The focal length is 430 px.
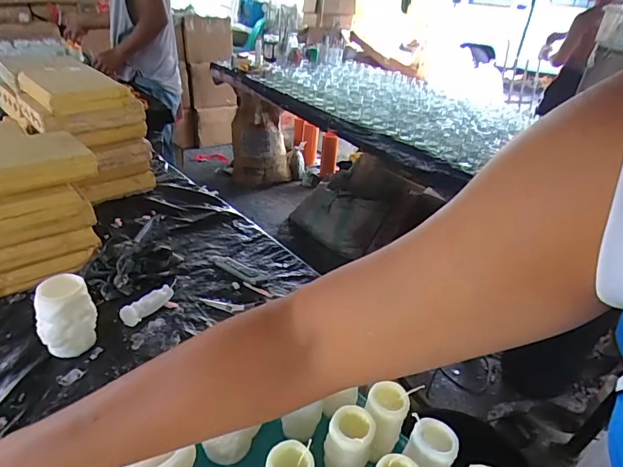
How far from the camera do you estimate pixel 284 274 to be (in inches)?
31.94

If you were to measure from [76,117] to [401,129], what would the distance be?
4.457 feet

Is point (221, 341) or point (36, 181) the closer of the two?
point (221, 341)

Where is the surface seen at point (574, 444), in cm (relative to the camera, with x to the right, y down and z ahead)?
(77.7, 62.5, 125.6)

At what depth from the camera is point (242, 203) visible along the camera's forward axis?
2.553m

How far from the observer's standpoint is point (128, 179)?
3.301 ft

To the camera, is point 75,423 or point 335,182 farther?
point 335,182

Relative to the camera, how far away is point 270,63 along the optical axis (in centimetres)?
246.3

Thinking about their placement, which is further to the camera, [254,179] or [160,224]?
[254,179]

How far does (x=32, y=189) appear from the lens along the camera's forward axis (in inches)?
25.95

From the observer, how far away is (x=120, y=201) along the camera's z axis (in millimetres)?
991

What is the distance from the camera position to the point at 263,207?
2628 mm

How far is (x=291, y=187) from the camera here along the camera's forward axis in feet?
8.979

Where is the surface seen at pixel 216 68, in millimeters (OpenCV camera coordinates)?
(-522, -903, 2335)

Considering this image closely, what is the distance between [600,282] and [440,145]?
1604mm

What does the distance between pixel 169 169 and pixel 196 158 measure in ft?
5.689

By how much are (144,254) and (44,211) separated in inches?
6.78

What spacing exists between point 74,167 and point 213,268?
29.2 cm

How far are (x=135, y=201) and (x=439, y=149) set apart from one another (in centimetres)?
118.9

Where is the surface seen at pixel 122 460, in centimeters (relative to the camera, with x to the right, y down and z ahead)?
(-14.1, 17.0, 31.4)

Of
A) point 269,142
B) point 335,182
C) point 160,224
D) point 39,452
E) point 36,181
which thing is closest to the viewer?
point 39,452

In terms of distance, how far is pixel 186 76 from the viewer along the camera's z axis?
250.8 centimetres

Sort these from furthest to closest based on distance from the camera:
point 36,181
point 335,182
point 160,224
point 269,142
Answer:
point 269,142, point 335,182, point 160,224, point 36,181
